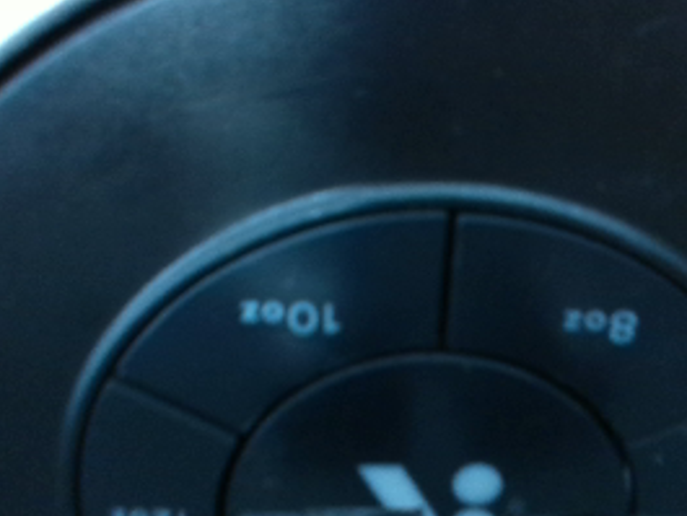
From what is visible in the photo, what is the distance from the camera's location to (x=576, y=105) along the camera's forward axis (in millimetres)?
60

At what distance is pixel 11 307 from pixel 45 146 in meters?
0.01

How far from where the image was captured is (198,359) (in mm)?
70

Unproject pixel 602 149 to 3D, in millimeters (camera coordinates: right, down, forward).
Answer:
(20, -8, 61)

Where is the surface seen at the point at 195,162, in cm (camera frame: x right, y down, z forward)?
(-1.2, -0.8, 6.3)

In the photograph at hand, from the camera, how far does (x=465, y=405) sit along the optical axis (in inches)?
2.79

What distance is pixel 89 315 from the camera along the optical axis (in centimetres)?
6.9

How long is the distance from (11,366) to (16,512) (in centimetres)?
1.6

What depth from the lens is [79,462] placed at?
2.96 inches

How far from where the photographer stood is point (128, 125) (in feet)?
0.20

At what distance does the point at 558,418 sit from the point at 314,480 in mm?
23

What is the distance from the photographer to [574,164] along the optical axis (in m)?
0.06

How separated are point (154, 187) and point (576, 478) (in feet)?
0.15

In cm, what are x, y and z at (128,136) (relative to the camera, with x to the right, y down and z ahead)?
(-1.7, -0.9, 6.2)

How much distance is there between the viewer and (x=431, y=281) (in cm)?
6.6

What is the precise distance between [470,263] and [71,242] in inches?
1.29

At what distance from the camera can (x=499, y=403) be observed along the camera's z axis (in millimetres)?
71
